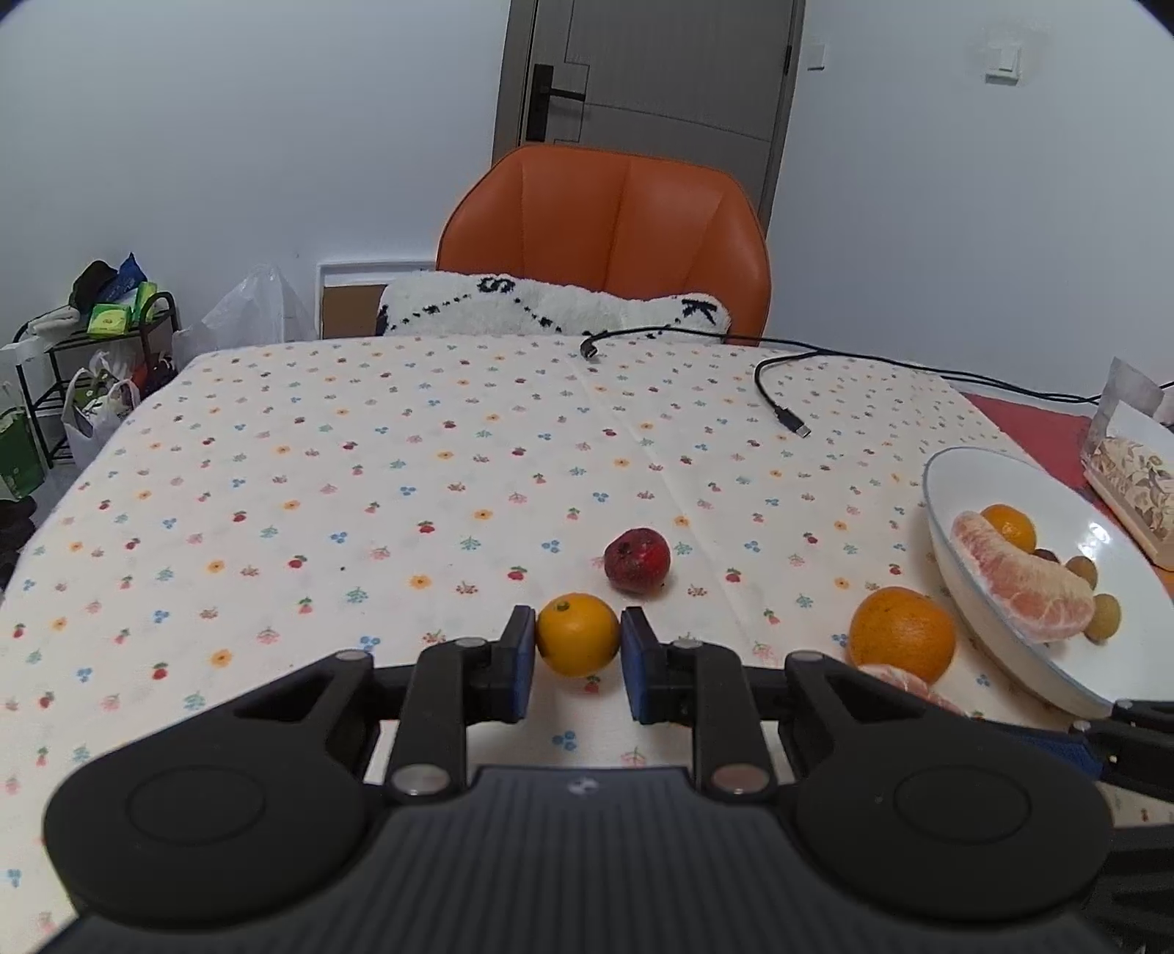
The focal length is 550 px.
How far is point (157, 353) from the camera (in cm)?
122.1
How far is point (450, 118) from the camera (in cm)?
121.9
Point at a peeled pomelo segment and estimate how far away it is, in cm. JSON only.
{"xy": [1045, 601], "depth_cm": 17.2}
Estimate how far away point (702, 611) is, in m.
0.203
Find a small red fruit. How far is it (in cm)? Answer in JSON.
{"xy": [637, 558], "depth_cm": 19.6}
